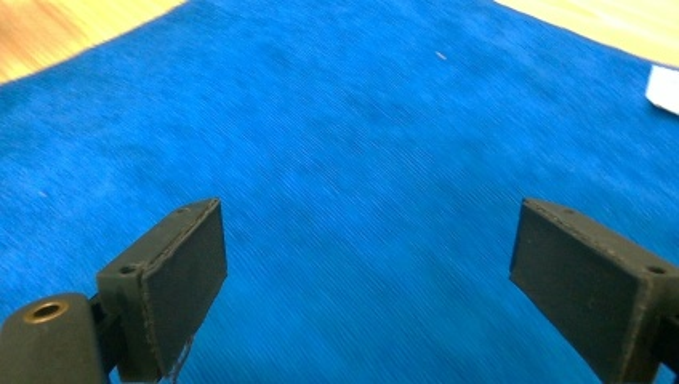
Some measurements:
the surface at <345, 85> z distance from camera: 18 centimetres
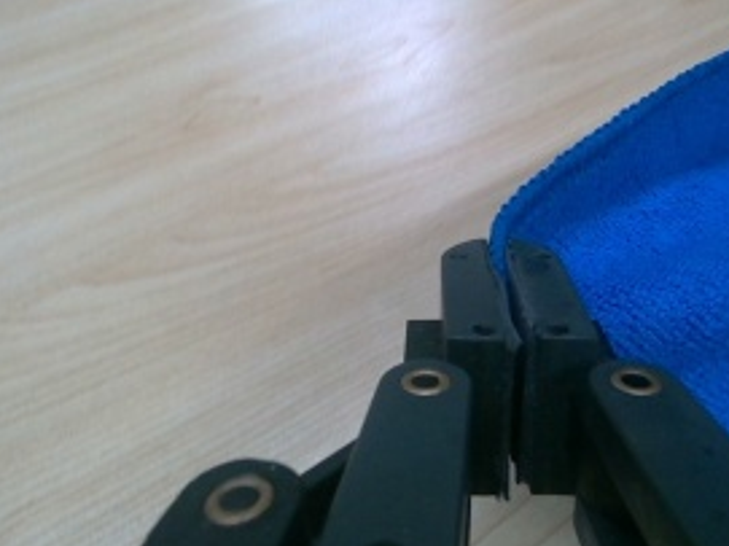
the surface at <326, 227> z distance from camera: 20 centimetres
